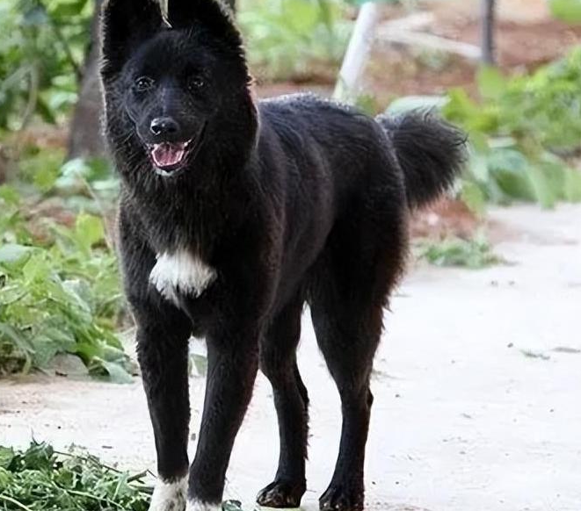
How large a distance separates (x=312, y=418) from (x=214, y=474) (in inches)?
71.8

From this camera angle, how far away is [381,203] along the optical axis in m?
4.92

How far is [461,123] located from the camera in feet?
36.1

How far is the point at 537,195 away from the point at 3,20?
153 inches

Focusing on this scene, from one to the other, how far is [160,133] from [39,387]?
2396 mm

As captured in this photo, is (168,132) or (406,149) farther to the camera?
(406,149)

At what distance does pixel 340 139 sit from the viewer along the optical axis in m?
4.87

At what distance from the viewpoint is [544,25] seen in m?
22.5

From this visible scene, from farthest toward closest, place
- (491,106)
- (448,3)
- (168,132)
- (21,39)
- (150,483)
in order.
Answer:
(448,3), (491,106), (21,39), (150,483), (168,132)

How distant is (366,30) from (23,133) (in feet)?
8.34

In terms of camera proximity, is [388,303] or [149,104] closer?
[149,104]

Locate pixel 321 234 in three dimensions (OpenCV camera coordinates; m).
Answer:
(0.09, -0.06, 4.72)

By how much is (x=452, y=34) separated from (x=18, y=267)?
1550 cm

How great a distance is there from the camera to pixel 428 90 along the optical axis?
1646cm

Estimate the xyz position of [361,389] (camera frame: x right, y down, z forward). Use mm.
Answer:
(215, 405, 4883)

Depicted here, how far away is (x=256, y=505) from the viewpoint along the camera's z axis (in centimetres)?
476

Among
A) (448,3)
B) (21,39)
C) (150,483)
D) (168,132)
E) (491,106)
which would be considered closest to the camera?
(168,132)

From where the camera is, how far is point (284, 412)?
4.84m

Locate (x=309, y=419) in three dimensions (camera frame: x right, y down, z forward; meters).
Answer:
(0.07, 0.56, 5.50)

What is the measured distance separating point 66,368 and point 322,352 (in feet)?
5.70

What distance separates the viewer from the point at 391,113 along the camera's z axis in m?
5.68

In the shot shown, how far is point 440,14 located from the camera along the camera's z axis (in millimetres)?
22927

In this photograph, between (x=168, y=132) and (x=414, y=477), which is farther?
(x=414, y=477)
